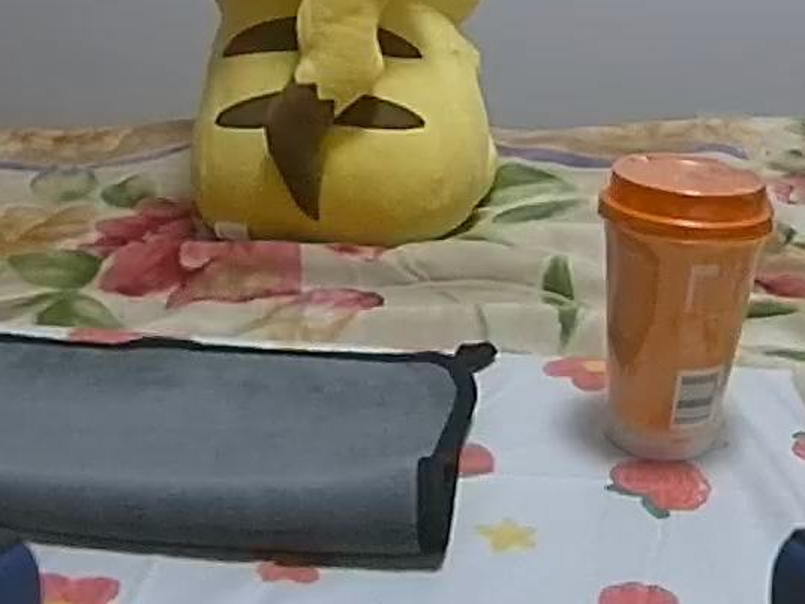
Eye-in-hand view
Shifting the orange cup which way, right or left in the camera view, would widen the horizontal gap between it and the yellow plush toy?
Right.

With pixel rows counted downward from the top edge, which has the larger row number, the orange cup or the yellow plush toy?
The orange cup.

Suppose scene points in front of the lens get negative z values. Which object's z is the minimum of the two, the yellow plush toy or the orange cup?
The yellow plush toy.

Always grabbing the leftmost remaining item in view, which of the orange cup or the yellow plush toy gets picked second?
The orange cup.

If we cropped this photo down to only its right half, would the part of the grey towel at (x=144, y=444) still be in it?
No.

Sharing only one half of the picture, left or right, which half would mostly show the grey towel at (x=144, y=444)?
Left.

